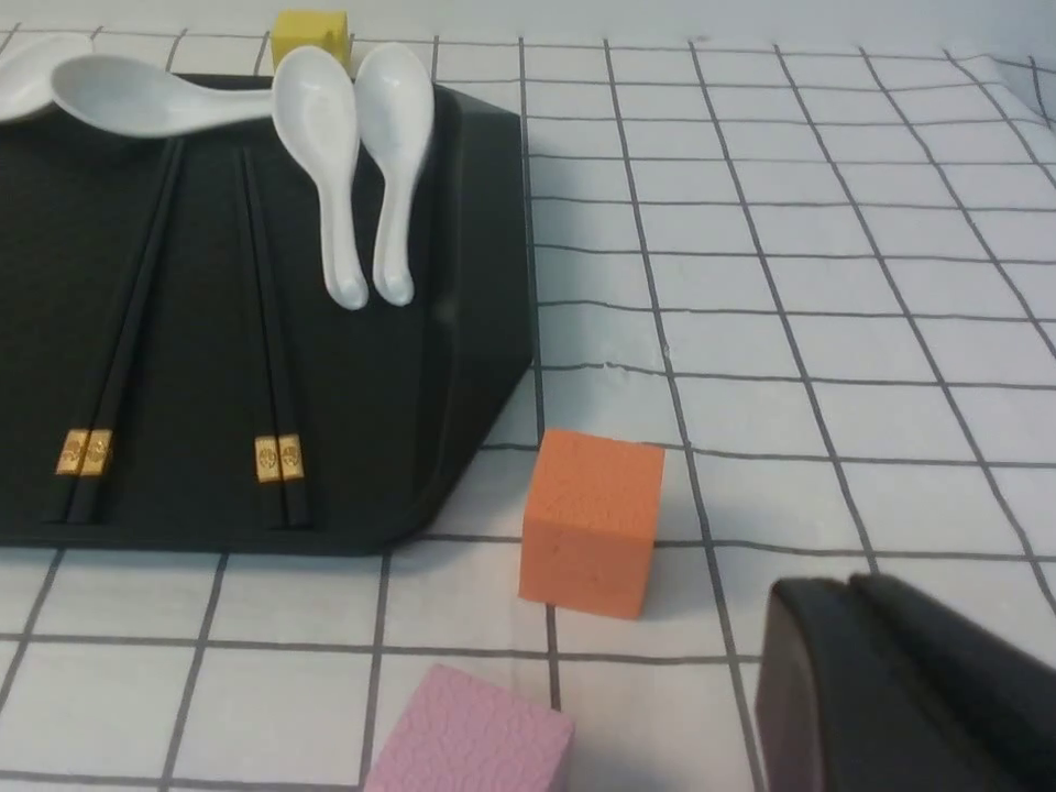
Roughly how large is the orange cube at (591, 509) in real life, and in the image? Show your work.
True size ≈ 4.6 cm
Opposite edges: (575, 610), (604, 438)
Apparent size = sqrt((604 - 575)^2 + (610 - 438)^2) = 174 px
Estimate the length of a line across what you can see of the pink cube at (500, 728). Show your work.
True size ≈ 3.8 cm
Opposite edges: (393, 728), (574, 728)
Apparent size = 574 - 393 = 181 px
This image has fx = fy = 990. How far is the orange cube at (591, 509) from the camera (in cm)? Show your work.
Depth = focal length * true size / apparent size = 990 * 4.6 / 174 = 26.2 cm
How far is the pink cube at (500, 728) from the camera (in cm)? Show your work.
Depth = focal length * true size / apparent size = 990 * 3.8 / 181 = 20.8 cm
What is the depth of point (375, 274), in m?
0.360
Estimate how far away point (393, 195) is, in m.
0.388
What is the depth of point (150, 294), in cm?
36.3
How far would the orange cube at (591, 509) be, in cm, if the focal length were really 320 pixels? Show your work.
Depth = focal length * true size / apparent size = 320 * 4.6 / 174 = 8.5 cm
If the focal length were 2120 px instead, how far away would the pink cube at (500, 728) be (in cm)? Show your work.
Depth = focal length * true size / apparent size = 2120 * 3.8 / 181 = 44.5 cm
